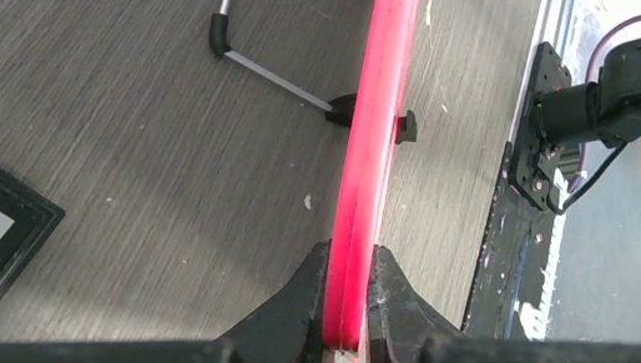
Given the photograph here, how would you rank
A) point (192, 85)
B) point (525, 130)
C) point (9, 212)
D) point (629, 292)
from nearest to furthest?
point (9, 212) < point (192, 85) < point (525, 130) < point (629, 292)

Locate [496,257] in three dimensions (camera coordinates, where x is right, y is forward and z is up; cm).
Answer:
(17.0, 50.5, -7.3)

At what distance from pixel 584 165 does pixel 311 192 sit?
0.42 metres

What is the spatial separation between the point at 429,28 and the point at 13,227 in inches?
14.82

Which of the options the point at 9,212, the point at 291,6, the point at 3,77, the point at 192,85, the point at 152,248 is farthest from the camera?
the point at 291,6

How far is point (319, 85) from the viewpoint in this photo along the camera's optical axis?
392 mm

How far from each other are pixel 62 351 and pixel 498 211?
51.9 centimetres

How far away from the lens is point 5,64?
0.27 metres

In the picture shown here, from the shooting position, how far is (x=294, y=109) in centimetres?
37.5

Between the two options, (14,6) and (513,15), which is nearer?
(14,6)

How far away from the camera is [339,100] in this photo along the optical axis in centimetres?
39.7

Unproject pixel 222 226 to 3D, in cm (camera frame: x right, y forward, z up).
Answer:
(-5.8, 32.7, -2.7)

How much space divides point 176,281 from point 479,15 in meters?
0.41

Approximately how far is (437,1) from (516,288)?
0.945ft

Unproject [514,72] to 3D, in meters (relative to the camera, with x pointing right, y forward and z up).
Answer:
(0.213, 0.578, 0.119)

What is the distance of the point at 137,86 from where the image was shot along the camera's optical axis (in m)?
0.31

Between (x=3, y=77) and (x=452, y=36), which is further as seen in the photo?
(x=452, y=36)

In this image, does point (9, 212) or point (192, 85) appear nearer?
point (9, 212)

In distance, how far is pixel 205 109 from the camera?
1.084 ft

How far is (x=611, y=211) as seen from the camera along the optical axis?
27.26 inches

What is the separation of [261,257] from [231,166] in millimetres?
60

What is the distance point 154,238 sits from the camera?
0.30 metres

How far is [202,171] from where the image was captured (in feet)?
1.06
